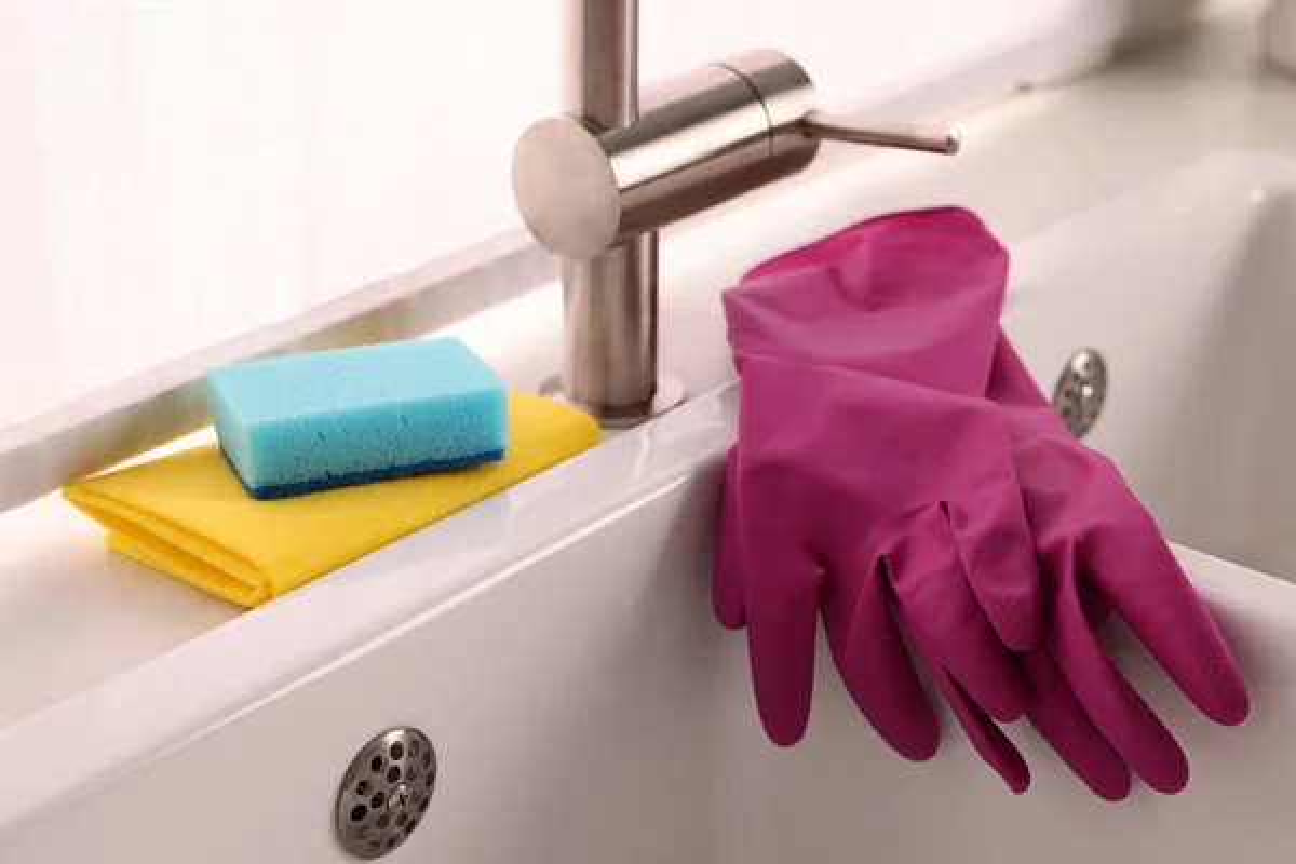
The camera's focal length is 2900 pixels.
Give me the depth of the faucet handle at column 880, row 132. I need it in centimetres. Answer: approximately 95 cm
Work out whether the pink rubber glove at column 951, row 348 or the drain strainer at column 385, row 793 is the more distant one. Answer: the pink rubber glove
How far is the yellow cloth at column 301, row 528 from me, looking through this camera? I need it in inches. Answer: approximately 34 in
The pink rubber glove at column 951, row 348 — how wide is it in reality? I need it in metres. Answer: approximately 0.13 m
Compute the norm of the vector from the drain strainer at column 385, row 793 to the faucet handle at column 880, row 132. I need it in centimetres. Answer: approximately 28 cm
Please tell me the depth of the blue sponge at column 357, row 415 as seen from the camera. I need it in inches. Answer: approximately 35 in
